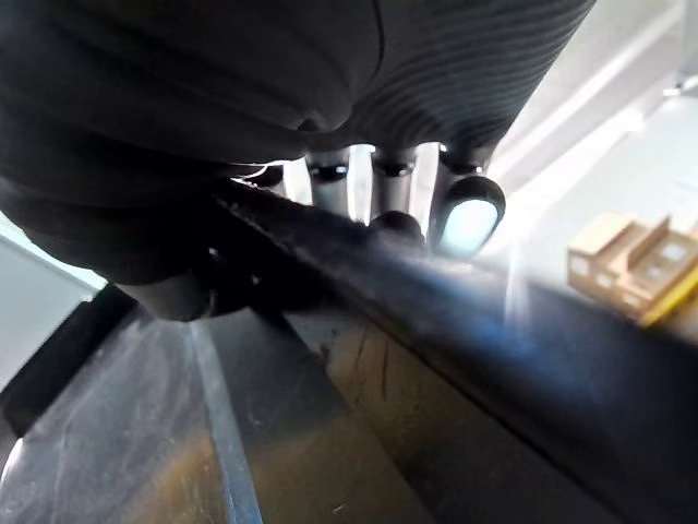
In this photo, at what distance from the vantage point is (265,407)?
7.1cm

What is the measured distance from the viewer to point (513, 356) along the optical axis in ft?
0.13

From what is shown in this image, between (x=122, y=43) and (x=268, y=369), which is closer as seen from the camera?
(x=122, y=43)

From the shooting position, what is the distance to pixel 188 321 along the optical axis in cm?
9.8

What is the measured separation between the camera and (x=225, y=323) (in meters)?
0.09

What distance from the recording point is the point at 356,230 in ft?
0.21

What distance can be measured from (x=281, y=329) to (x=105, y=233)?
40 mm

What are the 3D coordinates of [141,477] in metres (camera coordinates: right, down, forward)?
(-0.082, 0.082, 0.133)

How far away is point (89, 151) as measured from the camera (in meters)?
0.05

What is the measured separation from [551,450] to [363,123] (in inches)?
2.52

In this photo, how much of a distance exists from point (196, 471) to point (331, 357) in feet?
0.17

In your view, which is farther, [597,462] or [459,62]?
[459,62]

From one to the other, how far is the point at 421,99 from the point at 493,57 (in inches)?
0.52

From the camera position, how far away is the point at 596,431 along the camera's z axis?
0.03 metres

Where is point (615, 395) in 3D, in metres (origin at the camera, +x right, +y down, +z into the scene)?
(0.029, 0.013, 0.035)

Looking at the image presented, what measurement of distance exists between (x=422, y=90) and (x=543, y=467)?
0.06 meters

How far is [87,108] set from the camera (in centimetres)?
4.2

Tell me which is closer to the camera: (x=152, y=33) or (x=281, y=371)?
(x=152, y=33)

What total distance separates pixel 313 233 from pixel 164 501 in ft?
0.26

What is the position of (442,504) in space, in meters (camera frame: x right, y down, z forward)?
(0.019, 0.042, 0.061)

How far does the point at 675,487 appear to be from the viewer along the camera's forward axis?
0.04 m
